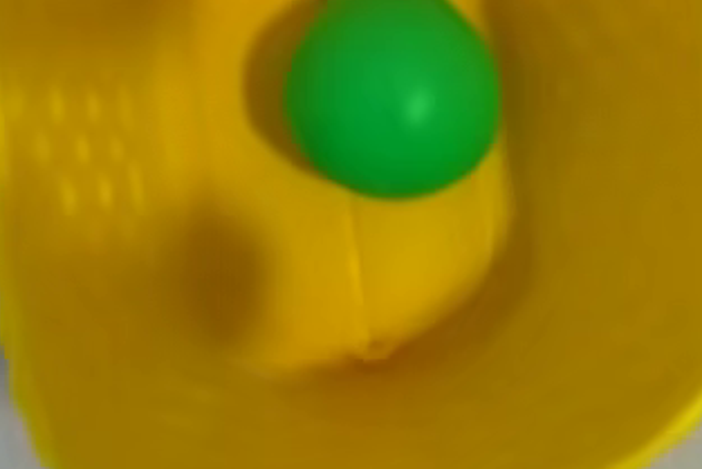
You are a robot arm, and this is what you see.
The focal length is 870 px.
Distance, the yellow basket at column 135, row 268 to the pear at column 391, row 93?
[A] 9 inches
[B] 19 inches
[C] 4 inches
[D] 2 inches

C

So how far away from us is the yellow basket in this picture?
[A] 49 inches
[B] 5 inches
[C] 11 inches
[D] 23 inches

C

